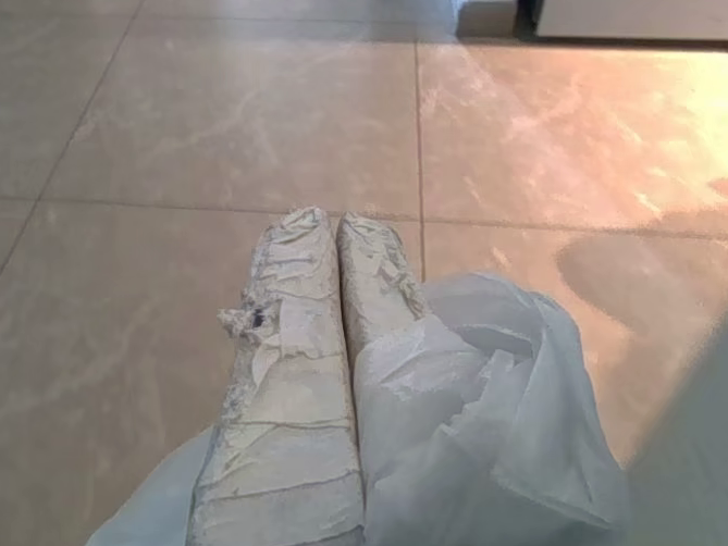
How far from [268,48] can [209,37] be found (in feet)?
0.447

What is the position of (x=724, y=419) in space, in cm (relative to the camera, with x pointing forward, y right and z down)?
(33.0, 15.5, 6.4)

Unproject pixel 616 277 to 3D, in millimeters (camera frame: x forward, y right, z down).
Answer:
(1062, 353, 7)

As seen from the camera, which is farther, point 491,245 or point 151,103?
point 151,103

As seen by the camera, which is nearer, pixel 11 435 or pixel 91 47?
pixel 11 435

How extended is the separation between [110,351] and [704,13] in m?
1.294

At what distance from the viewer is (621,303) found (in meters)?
1.030

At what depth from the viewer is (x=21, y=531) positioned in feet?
2.396

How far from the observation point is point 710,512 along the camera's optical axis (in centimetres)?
33.5

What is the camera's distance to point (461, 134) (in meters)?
1.281

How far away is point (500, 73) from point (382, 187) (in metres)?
0.429

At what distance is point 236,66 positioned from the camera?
1.401 m

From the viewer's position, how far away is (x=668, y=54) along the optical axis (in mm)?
1503

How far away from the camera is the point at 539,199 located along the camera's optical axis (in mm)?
1169

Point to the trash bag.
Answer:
(498,412)

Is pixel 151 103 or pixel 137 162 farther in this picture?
pixel 151 103

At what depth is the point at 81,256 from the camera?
1020mm

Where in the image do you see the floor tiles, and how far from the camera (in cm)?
(226, 121), 127.4 cm

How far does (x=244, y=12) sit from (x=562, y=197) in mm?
840
